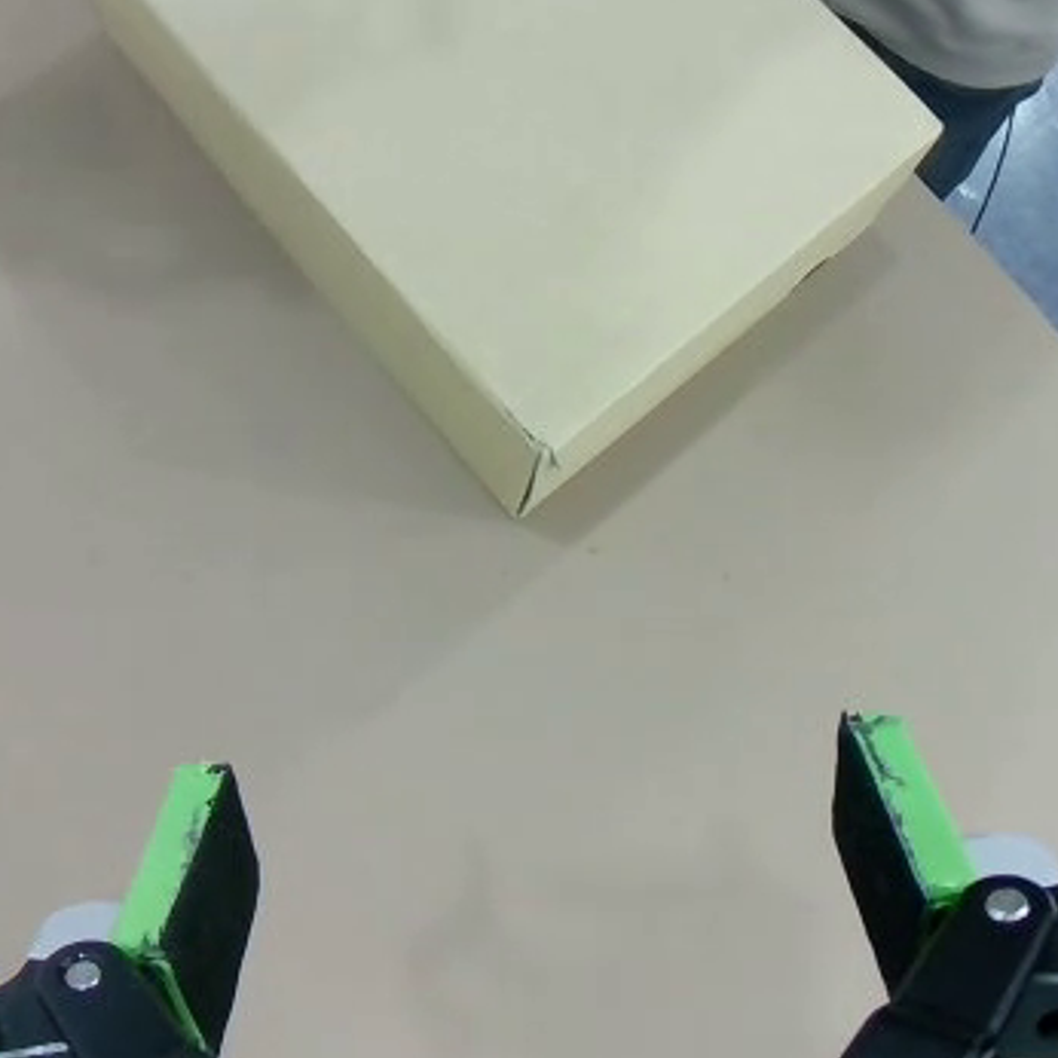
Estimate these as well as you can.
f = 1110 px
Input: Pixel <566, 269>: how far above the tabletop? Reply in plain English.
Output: It's 122 mm up.
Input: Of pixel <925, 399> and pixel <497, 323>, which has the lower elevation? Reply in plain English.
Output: Pixel <925, 399> is lower.
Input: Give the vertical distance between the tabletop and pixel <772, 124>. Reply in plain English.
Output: Its height is 124 mm.
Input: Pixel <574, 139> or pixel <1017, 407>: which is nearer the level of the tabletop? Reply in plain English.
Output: It's pixel <1017, 407>.
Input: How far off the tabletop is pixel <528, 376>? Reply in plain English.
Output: It's 121 mm up.
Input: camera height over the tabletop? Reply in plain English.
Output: The camera is at 477 mm.
